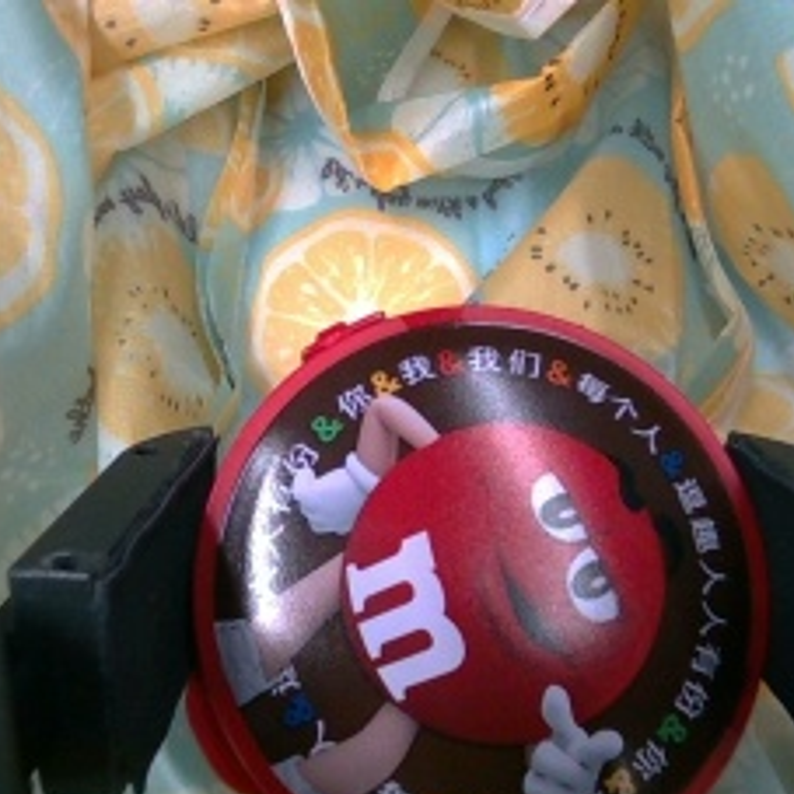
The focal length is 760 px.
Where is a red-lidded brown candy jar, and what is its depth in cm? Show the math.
Pixel: (473, 568)
Edge pixels: (201, 573), (764, 573)
Span in the image = 764 - 201 = 563 px
True span ≈ 5.5 cm
Depth = focal length · true span / span in the image = 760 · 5.5 / 563 = 7.4 cm
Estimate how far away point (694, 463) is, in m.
0.08
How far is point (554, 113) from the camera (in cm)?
15.2
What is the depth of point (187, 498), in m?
0.08
